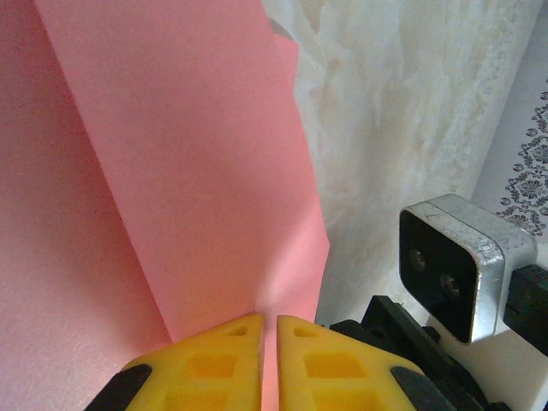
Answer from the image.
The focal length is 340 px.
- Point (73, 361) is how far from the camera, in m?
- It's about 0.072 m away.
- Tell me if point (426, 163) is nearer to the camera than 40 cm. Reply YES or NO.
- YES
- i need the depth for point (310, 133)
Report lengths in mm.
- Looks like 116 mm.
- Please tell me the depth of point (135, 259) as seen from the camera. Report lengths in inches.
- It's 2.9 in away.
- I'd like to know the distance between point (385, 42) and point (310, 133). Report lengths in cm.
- My estimate is 6.0 cm.
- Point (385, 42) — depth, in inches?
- Approximately 5.5 in.
